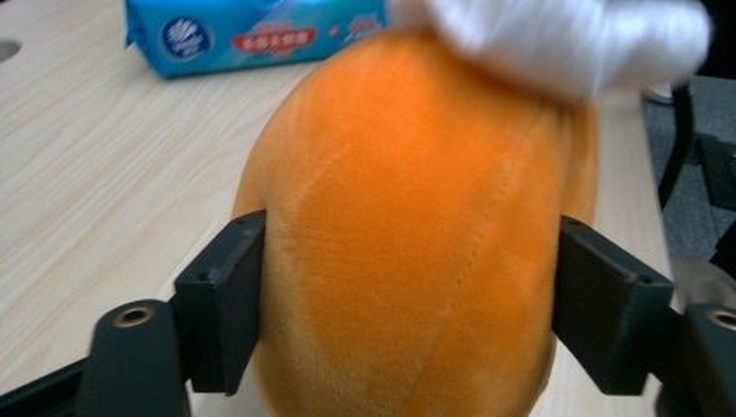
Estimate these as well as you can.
If I'm looking through this camera, how far away is the wipes pack seen at (252,30)? Give it in cm. Leave out the unit.
Answer: 27.0
Estimate the distance that separates the wipes pack seen at (252,30) and the point at (372,174). Give it in cm. Leave out the unit.
Answer: 24.6
For this image, determine the depth of the tissue seen at (556,33). Give it in cm. Leave out the unit.
Answer: 7.7
Find the depth of the toy seen at (408,242). Give it in cm. Leave out the unit.
Answer: 6.9
Distance of the point at (434,190) from the lens? Give it in cm. Leave out the unit.
Answer: 7.1
